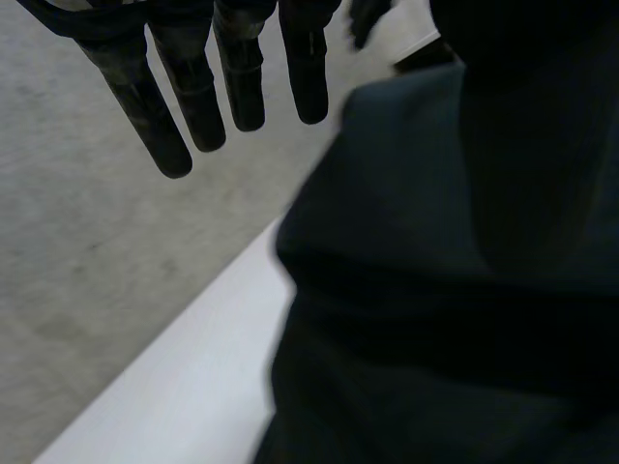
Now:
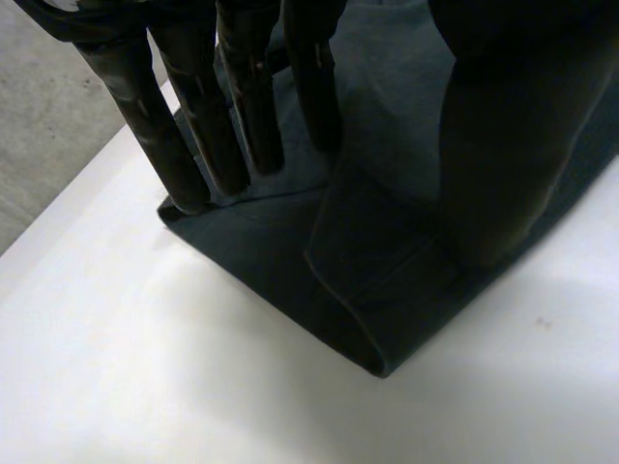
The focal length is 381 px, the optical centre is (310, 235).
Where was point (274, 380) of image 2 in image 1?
out of view
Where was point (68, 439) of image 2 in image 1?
out of view
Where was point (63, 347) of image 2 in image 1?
out of view
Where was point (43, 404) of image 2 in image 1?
out of view
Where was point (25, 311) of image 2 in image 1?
out of view
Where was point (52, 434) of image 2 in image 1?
out of view
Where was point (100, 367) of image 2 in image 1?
out of view
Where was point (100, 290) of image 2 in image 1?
out of view
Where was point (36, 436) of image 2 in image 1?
out of view
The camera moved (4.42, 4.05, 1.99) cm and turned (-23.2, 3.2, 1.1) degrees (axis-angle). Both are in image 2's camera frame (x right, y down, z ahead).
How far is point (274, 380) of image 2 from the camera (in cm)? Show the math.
Same point in image 1: out of view, so can't triangulate
Estimated depth: about 15.1 cm
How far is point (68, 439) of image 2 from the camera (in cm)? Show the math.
Same point in image 1: out of view, so can't triangulate
Estimated depth: about 18.0 cm
